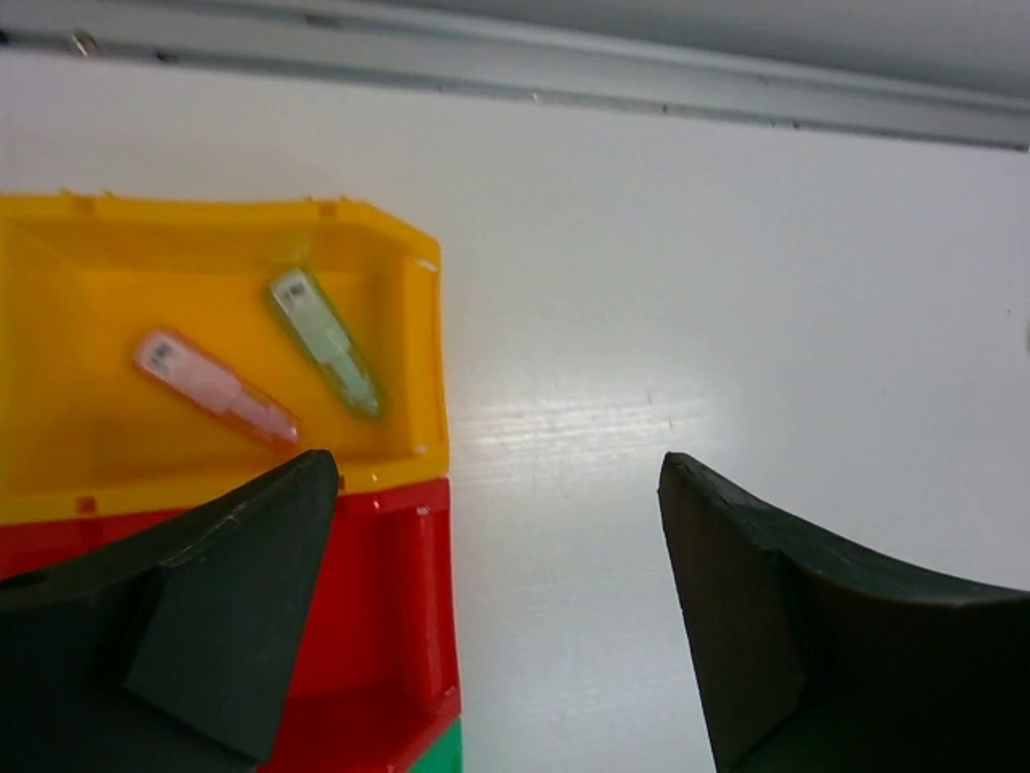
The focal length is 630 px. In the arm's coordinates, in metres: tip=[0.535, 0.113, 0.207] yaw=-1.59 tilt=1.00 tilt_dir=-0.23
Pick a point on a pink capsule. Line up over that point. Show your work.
Pink capsule: pixel (214, 385)
Spot straight below the gripper: (410, 455)
Gap right in the image ≈ -0.088 m
Gap up in the image ≈ 0.032 m
Image right, in the arm's axes = (cos(yaw), sin(yaw)) = (cos(-1.59), sin(-1.59)) = (-0.019, -1.000)
Image up, in the arm's axes = (-sin(yaw), cos(yaw)) = (1.000, -0.019)
Move = gap right × image right + gap up × image up = -0.088 × (-0.019, -1.000) + 0.032 × (1.000, -0.019) = (0.034, 0.087) m
New position = tip + move = (0.535, 0.113) + (0.034, 0.087) = (0.569, 0.200) m
Distance to move = √(0.034² + 0.087²) = 0.093 m
Already lined up (within 0.02 m)? 0.093 ≥ 0.02, so no
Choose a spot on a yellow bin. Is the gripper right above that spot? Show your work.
Yellow bin: pixel (98, 467)
Spot straight below the gripper: (410, 455)
Gap right in the image ≈ -0.139 m
Gap up in the image ≈ -0.006 m
Image right, in the arm's axes = (cos(yaw), sin(yaw)) = (cos(-1.59), sin(-1.59)) = (-0.019, -1.000)
Image up, in the arm's axes = (-sin(yaw), cos(yaw)) = (1.000, -0.019)
Move = gap right × image right + gap up × image up = -0.139 × (-0.019, -1.000) + (-0.006) × (1.000, -0.019) = (-0.003, 0.139) m
New position = tip + move = (0.535, 0.113) + (-0.003, 0.139) = (0.532, 0.252) m
Distance to move = √((-0.003)² + 0.139²) = 0.139 m
Lined up (within 0.02 m)? 0.139 ≥ 0.02, so no
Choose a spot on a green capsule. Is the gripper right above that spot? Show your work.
Green capsule: pixel (324, 342)
Spot straight below the gripper: (410, 455)
Gap right in the image ≈ -0.038 m
Gap up in the image ≈ 0.055 m
Image right, in the arm's axes = (cos(yaw), sin(yaw)) = (cos(-1.59), sin(-1.59)) = (-0.019, -1.000)
Image up, in the arm's axes = (-sin(yaw), cos(yaw)) = (1.000, -0.019)
Move = gap right × image right + gap up × image up = -0.038 × (-0.019, -1.000) + 0.055 × (1.000, -0.019) = (0.056, 0.037) m
New position = tip + move = (0.535, 0.113) + (0.056, 0.037) = (0.591, 0.150) m
Distance to move = √(0.056² + 0.037²) = 0.067 m
Lined up (within 0.02 m)? 0.067 ≥ 0.02, so no
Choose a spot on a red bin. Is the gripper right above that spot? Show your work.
Red bin: pixel (379, 630)
Spot straight below the gripper: (410, 455)
Gap right in the image ≈ -0.007 m
Gap up in the image ≈ -0.093 m
Image right, in the arm's axes = (cos(yaw), sin(yaw)) = (cos(-1.59), sin(-1.59)) = (-0.019, -1.000)
Image up, in the arm's axes = (-sin(yaw), cos(yaw)) = (1.000, -0.019)
Move = gap right × image right + gap up × image up = -0.007 × (-0.019, -1.000) + (-0.093) × (1.000, -0.019) = (-0.093, 0.009) m
New position = tip + move = (0.535, 0.113) + (-0.093, 0.009) = (0.442, 0.122) m
Distance to move = √((-0.093)² + 0.009²) = 0.093 m
Lined up (within 0.02 m)? 0.093 ≥ 0.02, so no
